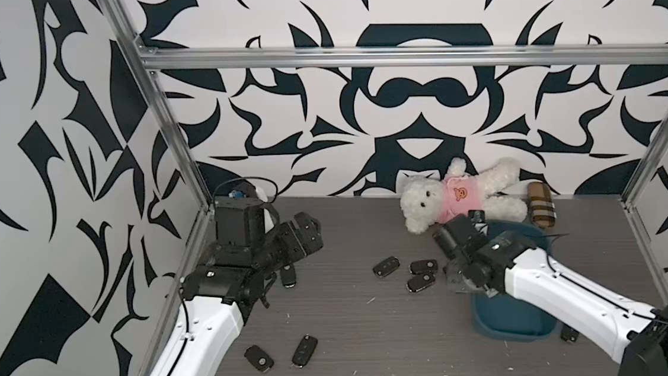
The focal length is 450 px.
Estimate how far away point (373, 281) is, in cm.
106.0
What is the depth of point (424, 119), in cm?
108.5
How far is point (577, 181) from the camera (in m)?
1.242
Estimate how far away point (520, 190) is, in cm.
124.0
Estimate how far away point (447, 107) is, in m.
1.065
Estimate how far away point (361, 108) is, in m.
1.059
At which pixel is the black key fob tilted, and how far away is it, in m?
(384, 267), 1.062 m
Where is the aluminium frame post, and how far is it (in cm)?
(173, 126), 105.6 cm
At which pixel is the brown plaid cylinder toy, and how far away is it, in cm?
(543, 210), 116.4 cm
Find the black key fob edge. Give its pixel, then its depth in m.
(416, 267), 1.065 m
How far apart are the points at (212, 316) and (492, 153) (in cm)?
85.5
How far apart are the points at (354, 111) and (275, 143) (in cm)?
22.3
